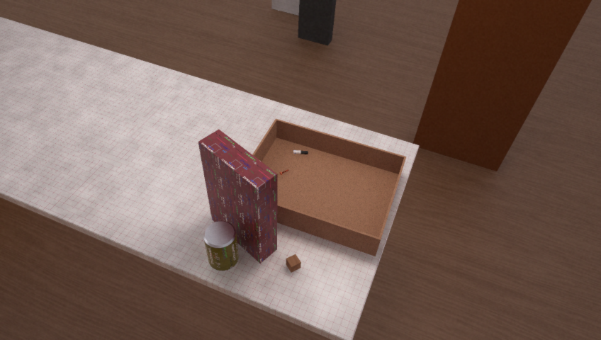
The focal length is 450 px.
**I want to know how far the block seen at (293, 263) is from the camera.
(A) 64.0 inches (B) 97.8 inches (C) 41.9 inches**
(C) 41.9 inches

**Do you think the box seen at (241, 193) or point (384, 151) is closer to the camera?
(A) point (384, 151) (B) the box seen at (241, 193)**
(B) the box seen at (241, 193)

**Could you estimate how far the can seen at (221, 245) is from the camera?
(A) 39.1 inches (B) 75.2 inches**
(A) 39.1 inches

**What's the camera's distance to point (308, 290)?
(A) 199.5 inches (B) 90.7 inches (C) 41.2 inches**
(C) 41.2 inches

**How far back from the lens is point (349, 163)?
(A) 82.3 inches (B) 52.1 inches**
(B) 52.1 inches

